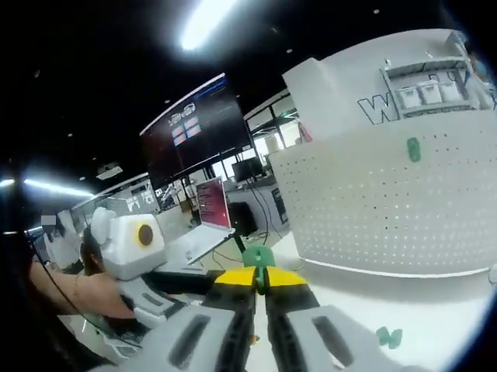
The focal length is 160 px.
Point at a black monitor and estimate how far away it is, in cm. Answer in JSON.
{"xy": [249, 168], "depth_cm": 303.8}
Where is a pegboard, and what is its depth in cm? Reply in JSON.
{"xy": [370, 209], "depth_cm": 29.5}
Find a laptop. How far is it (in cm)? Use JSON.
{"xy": [190, 247], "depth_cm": 67.2}
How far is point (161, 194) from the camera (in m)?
4.361
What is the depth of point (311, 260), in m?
0.497
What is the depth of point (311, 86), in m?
2.292
